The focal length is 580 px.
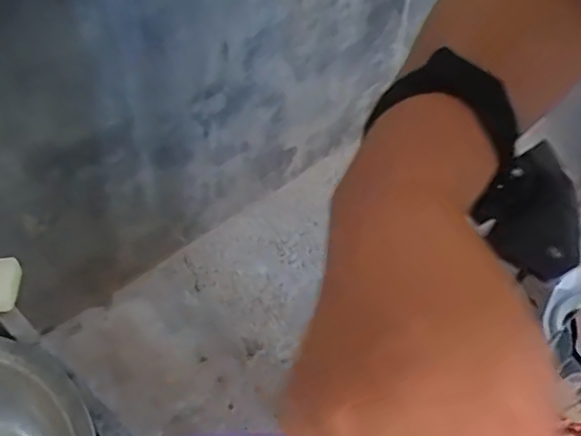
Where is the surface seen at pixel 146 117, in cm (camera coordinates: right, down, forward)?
(-25.6, -17.9, 102.1)

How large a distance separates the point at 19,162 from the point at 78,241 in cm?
23.4

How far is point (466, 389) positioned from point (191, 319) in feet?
3.657

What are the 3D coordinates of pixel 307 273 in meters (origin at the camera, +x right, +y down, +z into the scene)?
(0.039, 0.130, 1.362)

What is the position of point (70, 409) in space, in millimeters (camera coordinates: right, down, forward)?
(-236, 205, 611)

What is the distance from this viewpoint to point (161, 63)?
0.996 m

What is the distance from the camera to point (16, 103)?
0.821 m

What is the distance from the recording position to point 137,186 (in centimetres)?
110.4

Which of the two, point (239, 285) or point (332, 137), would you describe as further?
point (332, 137)

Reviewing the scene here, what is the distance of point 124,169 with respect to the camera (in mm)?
1045

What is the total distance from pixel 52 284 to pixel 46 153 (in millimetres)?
292

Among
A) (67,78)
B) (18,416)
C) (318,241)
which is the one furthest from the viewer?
(318,241)

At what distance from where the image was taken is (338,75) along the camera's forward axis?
150.6 cm

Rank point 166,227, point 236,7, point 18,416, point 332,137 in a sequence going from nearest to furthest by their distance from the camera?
point 18,416
point 236,7
point 166,227
point 332,137

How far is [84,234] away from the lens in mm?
1060

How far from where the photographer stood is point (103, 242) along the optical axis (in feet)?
3.654

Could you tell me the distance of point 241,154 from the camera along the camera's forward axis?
129.9cm

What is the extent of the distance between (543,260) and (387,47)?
1.480m

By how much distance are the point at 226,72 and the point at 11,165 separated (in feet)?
1.524

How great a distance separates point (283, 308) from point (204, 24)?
24.26 inches

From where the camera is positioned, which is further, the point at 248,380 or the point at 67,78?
the point at 248,380

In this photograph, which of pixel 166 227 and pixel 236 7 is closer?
pixel 236 7

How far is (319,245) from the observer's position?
1456 mm
